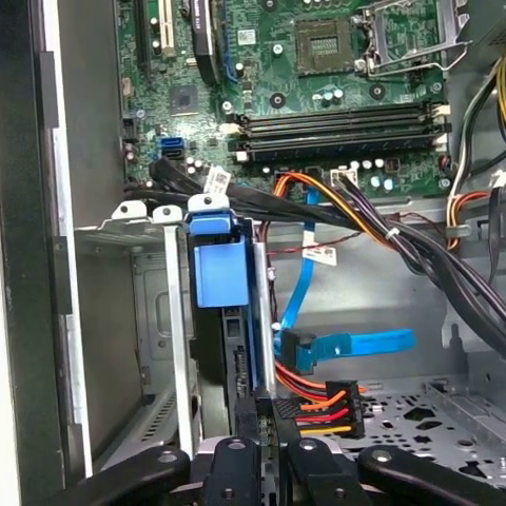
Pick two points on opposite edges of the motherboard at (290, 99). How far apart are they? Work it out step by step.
Real size ~ 24.3 cm
Edge pixels: (122, 99), (444, 99)
Size in the image = 444 - 122 = 322 px
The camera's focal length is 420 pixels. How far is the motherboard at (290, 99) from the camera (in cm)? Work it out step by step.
Depth = focal length * real size / size in the image = 420 * 24.3 / 322 = 31.7 cm
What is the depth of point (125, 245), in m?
0.310
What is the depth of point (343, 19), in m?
0.312
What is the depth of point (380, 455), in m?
0.107
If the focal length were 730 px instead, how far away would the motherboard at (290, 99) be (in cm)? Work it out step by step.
Depth = focal length * real size / size in the image = 730 * 24.3 / 322 = 55.1 cm
